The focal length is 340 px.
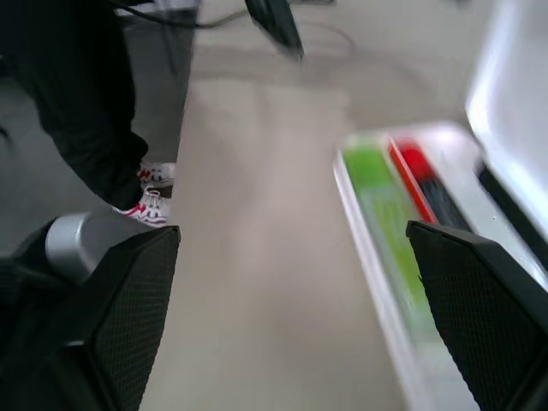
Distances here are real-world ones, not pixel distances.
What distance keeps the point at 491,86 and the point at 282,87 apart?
162 mm

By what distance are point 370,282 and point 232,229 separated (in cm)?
8.8

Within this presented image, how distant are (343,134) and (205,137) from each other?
0.108 m

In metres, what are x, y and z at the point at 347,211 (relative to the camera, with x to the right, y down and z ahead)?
(0.049, 0.003, 0.213)

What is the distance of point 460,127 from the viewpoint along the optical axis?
24.4 centimetres

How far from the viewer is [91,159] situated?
33.16 inches

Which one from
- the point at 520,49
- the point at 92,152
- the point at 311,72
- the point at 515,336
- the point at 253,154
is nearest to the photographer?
the point at 515,336

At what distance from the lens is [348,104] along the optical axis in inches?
10.92

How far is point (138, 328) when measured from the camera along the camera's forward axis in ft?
0.228

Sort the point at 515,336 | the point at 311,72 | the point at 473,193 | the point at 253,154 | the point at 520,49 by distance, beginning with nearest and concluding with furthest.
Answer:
the point at 515,336, the point at 520,49, the point at 473,193, the point at 253,154, the point at 311,72

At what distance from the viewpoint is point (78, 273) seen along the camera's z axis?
0.327m

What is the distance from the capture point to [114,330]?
60 mm

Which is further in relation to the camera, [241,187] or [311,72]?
[311,72]

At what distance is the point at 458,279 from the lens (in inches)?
3.03

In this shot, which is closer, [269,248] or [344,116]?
[269,248]

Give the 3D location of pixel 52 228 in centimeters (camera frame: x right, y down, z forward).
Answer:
(-21.9, 2.2, 33.9)

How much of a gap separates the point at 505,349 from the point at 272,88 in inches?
10.96

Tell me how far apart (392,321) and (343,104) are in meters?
0.179

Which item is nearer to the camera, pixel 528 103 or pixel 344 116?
pixel 528 103

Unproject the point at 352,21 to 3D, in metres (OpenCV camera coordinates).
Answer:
(0.091, -0.203, 0.369)

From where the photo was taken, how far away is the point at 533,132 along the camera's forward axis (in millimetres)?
177

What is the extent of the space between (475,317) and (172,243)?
0.077 metres

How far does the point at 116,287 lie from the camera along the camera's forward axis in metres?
0.063
